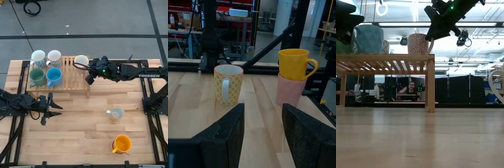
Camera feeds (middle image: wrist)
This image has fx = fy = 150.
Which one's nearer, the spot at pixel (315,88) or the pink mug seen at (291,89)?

The pink mug seen at (291,89)

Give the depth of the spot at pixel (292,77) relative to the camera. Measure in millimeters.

443 mm

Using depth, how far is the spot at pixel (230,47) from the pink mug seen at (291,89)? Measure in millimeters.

3154 mm

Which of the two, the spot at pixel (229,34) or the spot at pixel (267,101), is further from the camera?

The spot at pixel (229,34)

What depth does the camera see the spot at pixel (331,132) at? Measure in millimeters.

64 mm

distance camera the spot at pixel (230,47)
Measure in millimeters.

3433 mm

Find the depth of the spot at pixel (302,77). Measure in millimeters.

447 mm

